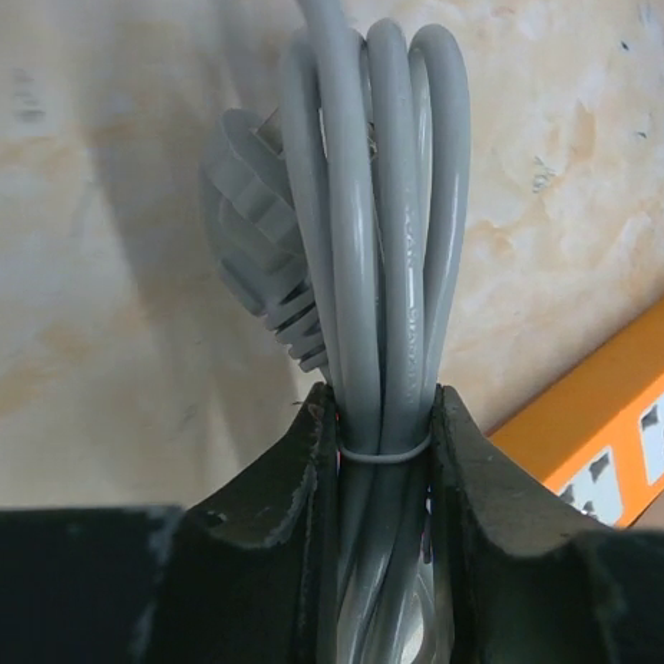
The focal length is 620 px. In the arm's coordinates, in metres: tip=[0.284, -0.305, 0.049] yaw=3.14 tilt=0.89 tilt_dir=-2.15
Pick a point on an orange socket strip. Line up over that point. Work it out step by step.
Orange socket strip: at (646, 406)
Going straight down, the gripper lands at: (318, 370)
Error right in the picture ≈ 0.115 m
Error up in the picture ≈ -0.023 m
Picture right, in the arm's axes = (cos(yaw), sin(yaw)) = (cos(3.14), sin(3.14)) = (-1.000, 0.002)
Picture up, in the arm's axes = (-sin(yaw), cos(yaw)) = (-0.002, -1.000)
Move = error right × picture right + error up × picture up = 0.115 × (-1.000, 0.002) + (-0.023) × (-0.002, -1.000) = (-0.115, 0.023) m
Goal = tip + move = (0.284, -0.305) + (-0.115, 0.023) = (0.169, -0.282) m
Length of the move = √((-0.115)² + 0.023²) = 0.117 m
Lined up already (within 0.02 m)? 0.117 ≥ 0.02, so no
